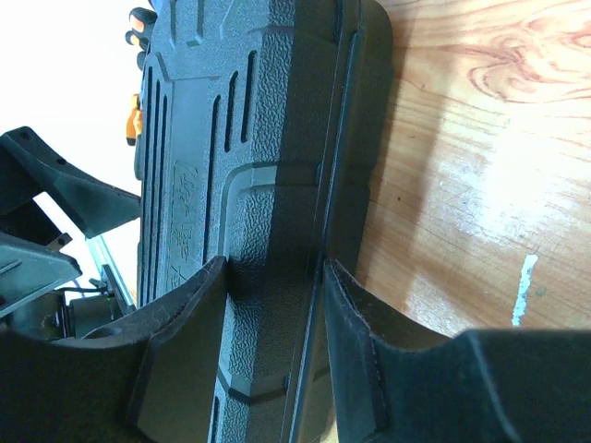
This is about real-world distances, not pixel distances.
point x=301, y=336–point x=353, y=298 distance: 5.5 centimetres.
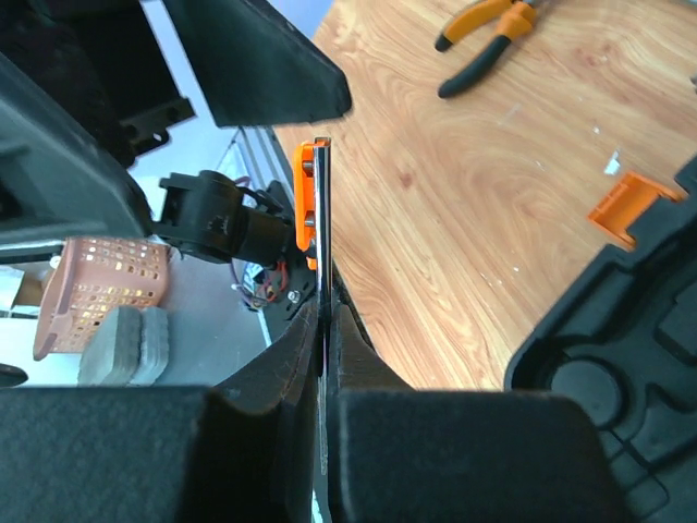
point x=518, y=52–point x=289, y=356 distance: 33.3 centimetres.
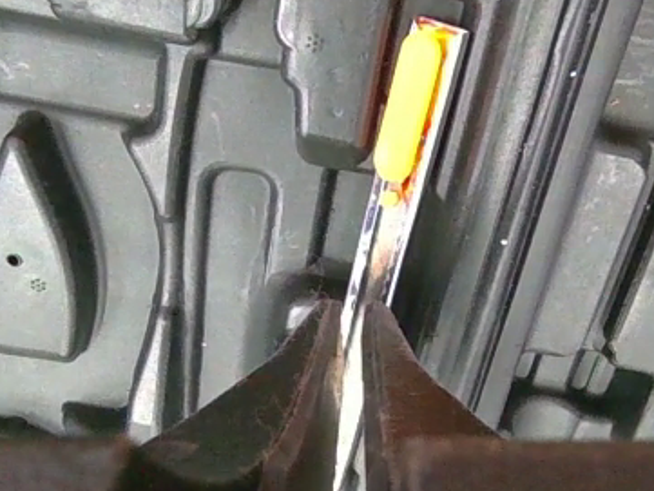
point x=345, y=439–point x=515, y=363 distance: 4.4 centimetres.
